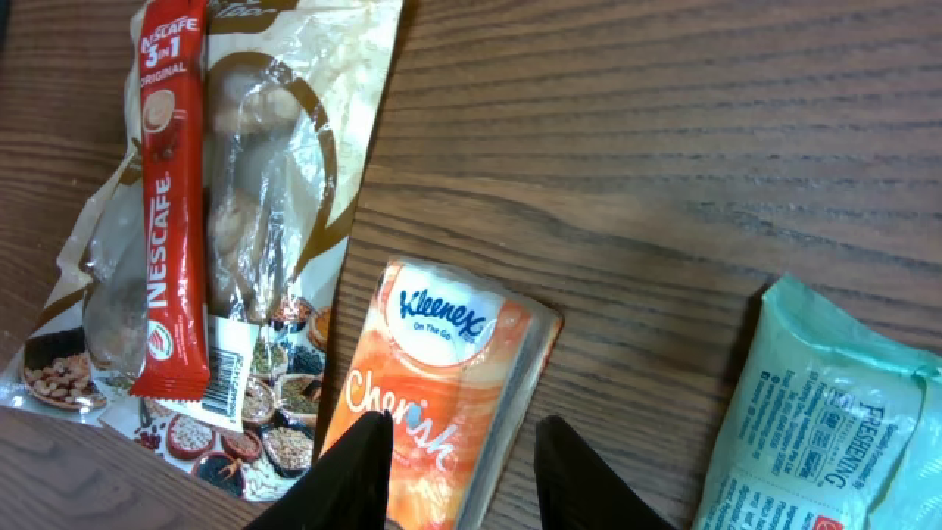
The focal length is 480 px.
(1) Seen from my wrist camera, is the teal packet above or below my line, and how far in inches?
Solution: From the hand camera's perspective, the teal packet is offset from the gripper centerline by 0.4 inches down.
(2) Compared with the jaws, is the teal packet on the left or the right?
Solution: Aligning the TCP with the teal packet requires a shift to the right.
